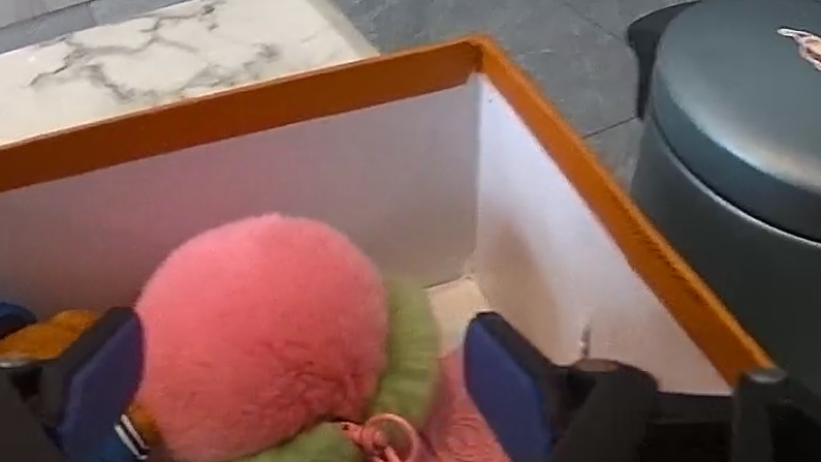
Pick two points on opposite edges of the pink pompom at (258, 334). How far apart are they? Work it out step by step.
True size ≈ 6.3 cm
Edges: (223, 225), (291, 436)
Size in the image = √((291 − 223)² + (436 − 225)²) = 222 px
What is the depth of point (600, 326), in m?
0.203
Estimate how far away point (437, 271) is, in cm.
30.2
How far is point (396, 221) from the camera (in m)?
0.282
